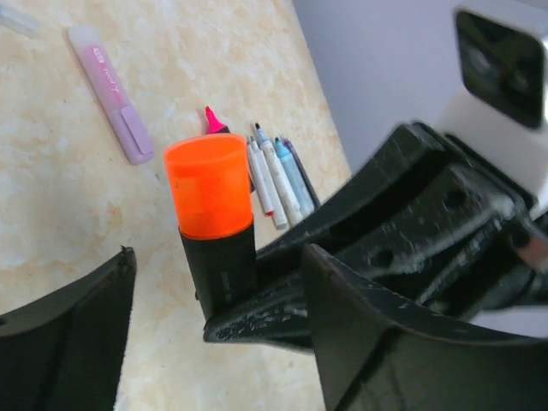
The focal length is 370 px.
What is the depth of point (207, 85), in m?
0.402
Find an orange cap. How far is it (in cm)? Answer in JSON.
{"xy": [206, 163], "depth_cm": 11.1}
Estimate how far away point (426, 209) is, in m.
0.137
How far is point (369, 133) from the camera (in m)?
0.625
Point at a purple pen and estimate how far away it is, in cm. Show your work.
Position in the image: (136, 141)
Edge pixels: (78, 26), (145, 161)
Size in the image = sqrt((145 - 78)**2 + (161 - 26)**2) = 151 px
Real size ~ 12.1 cm
Depth = focal length * real size / size in the image = 370 * 12.1 / 151 = 29.6 cm
